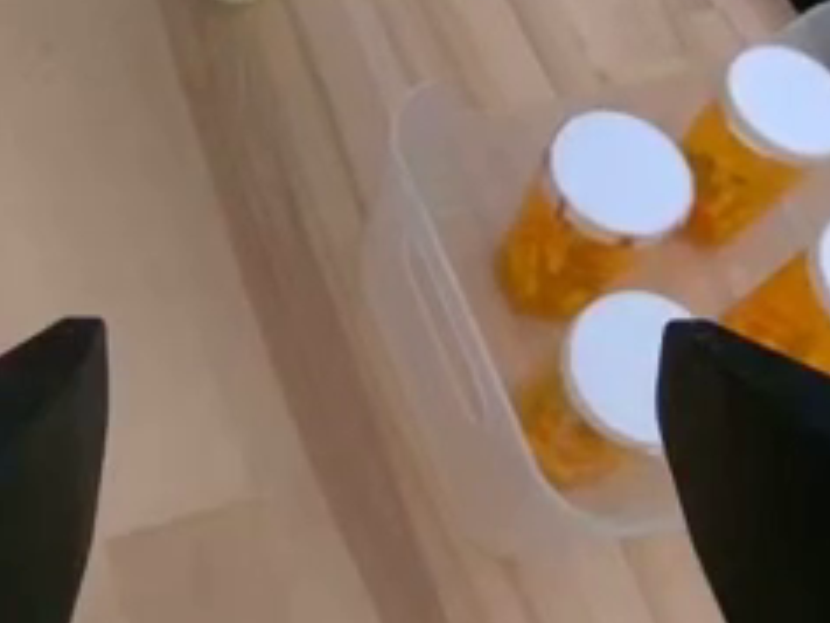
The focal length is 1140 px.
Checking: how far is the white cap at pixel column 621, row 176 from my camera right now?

344 mm

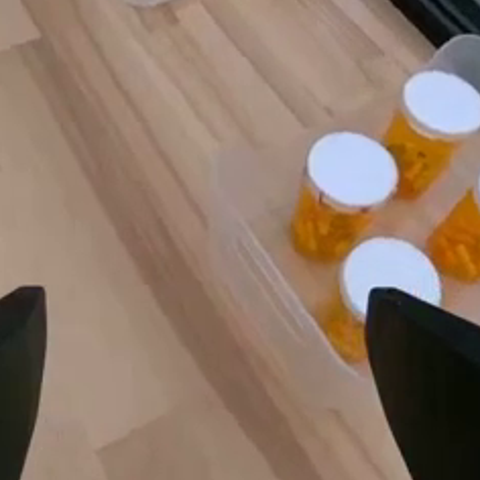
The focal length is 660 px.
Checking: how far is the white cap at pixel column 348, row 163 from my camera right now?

333 mm

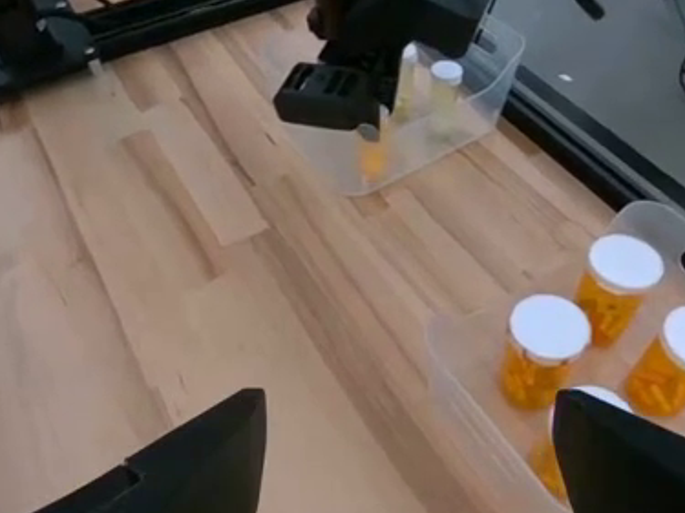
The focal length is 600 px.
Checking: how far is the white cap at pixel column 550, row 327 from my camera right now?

336 mm

